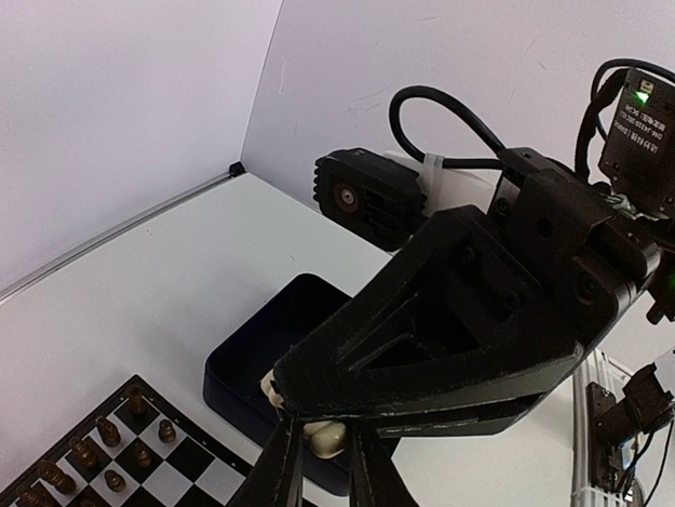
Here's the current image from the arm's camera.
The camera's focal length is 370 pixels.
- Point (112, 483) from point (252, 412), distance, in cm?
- 13.4 centimeters
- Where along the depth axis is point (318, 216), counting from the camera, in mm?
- 633 millimeters
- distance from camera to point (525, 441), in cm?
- 39.6 centimeters
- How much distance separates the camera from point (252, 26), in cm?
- 50.1 centimeters
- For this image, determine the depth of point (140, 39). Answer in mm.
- 341 millimeters
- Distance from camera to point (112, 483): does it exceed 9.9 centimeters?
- Yes
